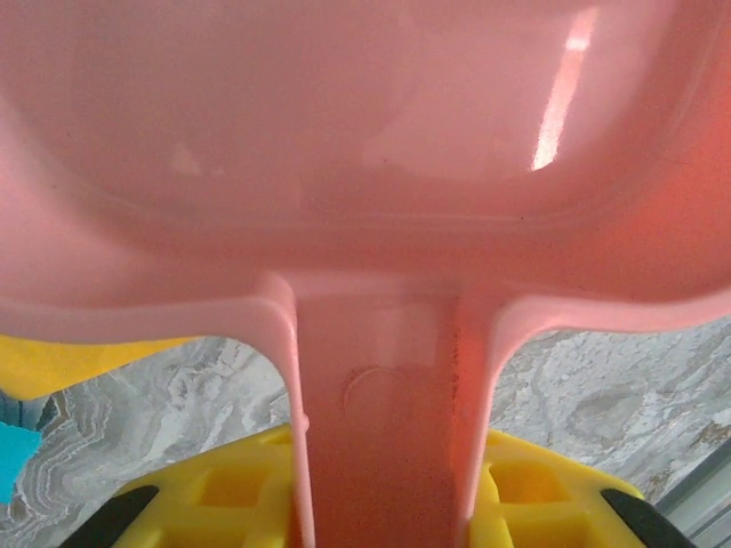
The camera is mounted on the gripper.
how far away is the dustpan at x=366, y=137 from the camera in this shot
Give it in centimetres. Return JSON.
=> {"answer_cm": 8.5}
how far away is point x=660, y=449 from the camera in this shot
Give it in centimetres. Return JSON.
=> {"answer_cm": 19.1}
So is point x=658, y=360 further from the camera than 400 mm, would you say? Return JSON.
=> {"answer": false}
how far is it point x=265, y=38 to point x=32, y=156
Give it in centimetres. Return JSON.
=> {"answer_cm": 4.6}
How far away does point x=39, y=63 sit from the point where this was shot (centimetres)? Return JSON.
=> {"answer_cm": 7.6}
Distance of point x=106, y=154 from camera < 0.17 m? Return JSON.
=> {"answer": true}
